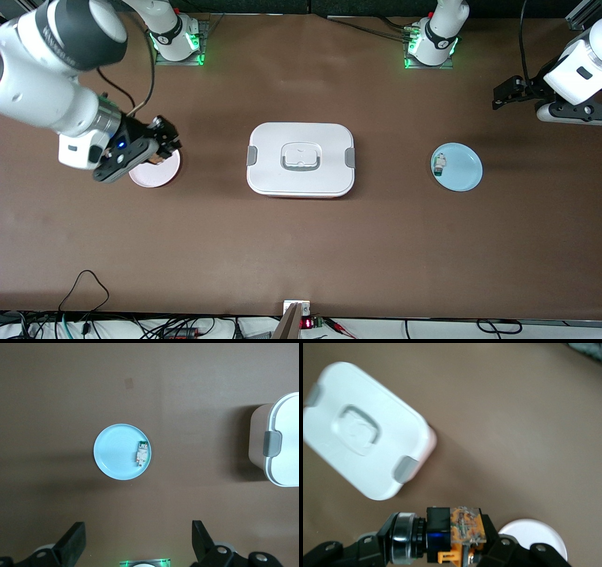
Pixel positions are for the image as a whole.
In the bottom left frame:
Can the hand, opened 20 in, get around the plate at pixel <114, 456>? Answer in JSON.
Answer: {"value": true}
